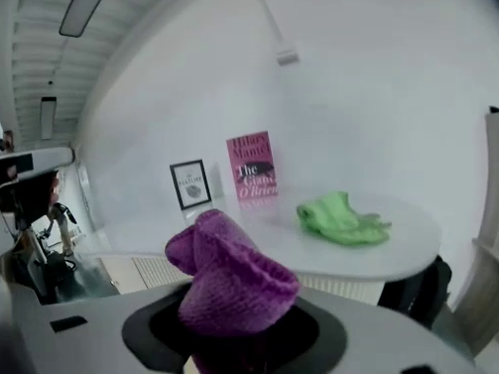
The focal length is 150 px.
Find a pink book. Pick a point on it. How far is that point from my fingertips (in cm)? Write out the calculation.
Where the fingertips would meet: pixel (223, 277), depth ≈ 10.7 cm
Pink book: pixel (249, 153), depth ≈ 53.6 cm
Ahead = object depth - fingertip depth = 53.6 - 10.7 = 42.9 cm
Right of the fingertips ≈ 6.8 cm
Down from the fingertips ≈ -25.2 cm
Total distance = √(ahead² + right² + down²) = √(42.9² + 6.8² + (-25.2)²) = 50.2 cm
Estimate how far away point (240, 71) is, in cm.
54.7
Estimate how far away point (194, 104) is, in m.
0.700
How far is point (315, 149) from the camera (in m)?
0.522
